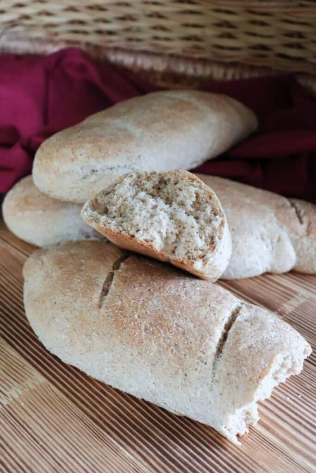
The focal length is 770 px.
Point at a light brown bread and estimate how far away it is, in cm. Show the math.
Pixel: (160, 333)
Opposite edges: (23, 272), (281, 380)
Span in pixels = √((281 - 23)² + (380 - 272)²) = 280 px
Actual span ≈ 19.0 cm
Depth = focal length · actual span / span in pixels = 770 · 19.0 / 280 = 52.2 cm
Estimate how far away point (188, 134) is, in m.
0.67
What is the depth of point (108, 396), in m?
0.54
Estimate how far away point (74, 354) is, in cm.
54.1
